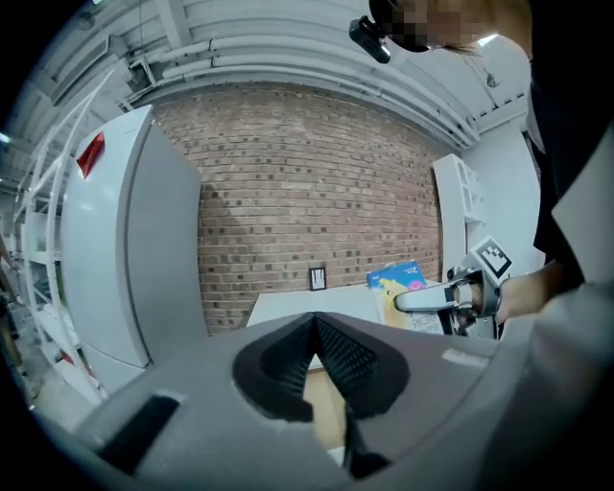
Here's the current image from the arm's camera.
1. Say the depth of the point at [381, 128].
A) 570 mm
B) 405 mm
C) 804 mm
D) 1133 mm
D) 1133 mm
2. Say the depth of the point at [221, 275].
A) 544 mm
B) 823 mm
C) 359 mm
B) 823 mm
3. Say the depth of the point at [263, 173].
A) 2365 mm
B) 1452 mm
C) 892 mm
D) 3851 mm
C) 892 mm
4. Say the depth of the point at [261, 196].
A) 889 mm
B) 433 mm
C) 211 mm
A) 889 mm
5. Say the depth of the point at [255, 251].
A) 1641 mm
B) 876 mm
B) 876 mm
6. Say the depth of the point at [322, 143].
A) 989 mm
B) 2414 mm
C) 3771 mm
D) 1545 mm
A) 989 mm
